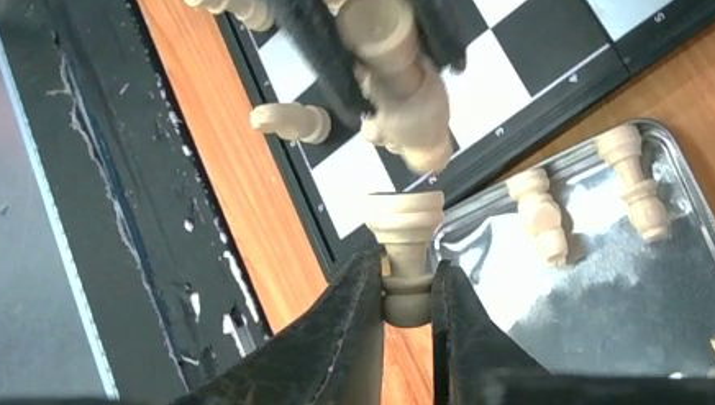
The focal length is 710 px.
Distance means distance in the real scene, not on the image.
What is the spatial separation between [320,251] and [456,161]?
7.9 centimetres

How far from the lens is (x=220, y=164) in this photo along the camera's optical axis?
1.302ft

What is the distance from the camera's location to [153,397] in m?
0.414

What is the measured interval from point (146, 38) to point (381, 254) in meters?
0.346

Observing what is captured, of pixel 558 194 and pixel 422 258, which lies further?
pixel 558 194

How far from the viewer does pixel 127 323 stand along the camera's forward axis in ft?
1.417

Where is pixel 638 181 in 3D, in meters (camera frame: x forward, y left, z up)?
(0.247, -0.103, 0.008)

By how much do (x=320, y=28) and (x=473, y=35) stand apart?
7.23 inches

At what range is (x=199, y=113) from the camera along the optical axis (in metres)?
0.410

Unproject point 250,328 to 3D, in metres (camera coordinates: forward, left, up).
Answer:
(0.378, 0.055, -0.066)

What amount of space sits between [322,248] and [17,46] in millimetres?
326

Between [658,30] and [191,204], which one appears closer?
[658,30]

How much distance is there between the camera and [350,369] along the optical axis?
3.55 inches

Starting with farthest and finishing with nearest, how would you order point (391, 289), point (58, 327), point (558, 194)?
1. point (58, 327)
2. point (558, 194)
3. point (391, 289)

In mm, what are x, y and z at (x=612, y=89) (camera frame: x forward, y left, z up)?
(248, -93, 41)

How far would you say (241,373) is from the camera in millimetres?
91

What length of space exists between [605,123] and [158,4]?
11.38 inches

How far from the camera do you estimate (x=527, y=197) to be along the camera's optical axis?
0.888 feet

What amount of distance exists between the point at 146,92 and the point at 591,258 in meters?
0.290

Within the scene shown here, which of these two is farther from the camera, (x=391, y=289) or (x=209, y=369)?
(x=209, y=369)

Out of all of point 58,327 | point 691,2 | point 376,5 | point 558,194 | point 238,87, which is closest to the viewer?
point 376,5

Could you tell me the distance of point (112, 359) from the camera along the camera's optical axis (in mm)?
438

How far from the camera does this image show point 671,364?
0.249m
